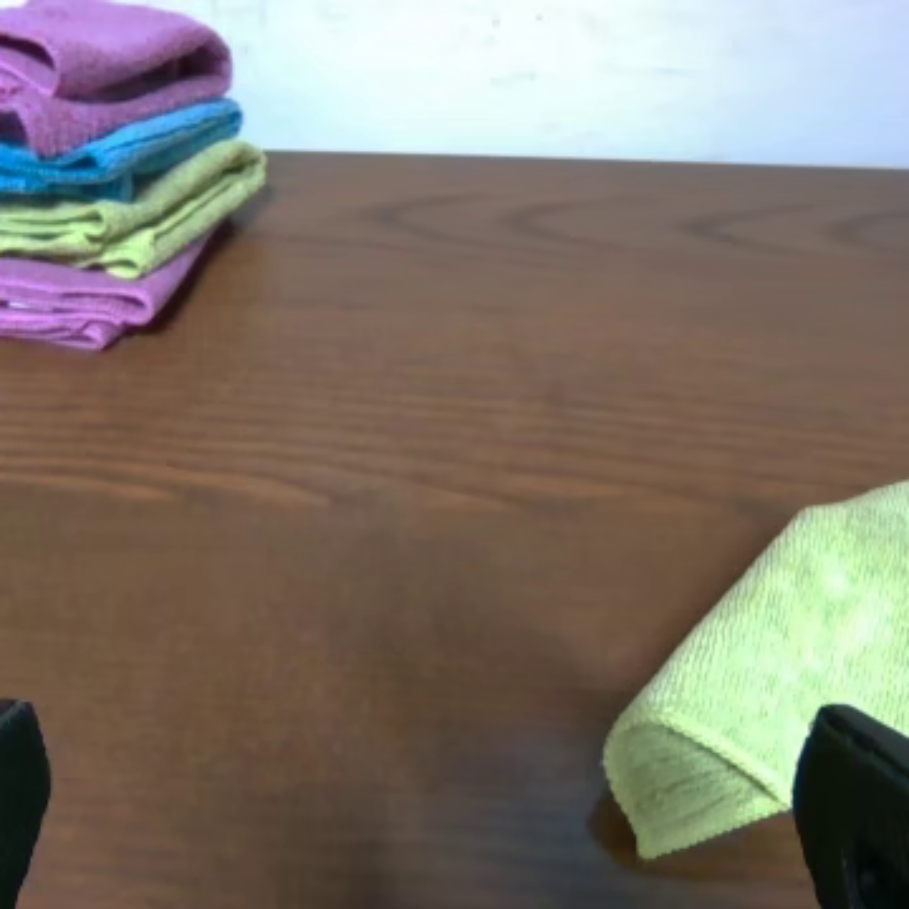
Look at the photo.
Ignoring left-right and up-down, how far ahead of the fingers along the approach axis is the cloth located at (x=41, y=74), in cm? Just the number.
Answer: 33.0
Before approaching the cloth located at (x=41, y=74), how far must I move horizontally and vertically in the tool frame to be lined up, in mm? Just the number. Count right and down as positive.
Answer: [-167, -65]
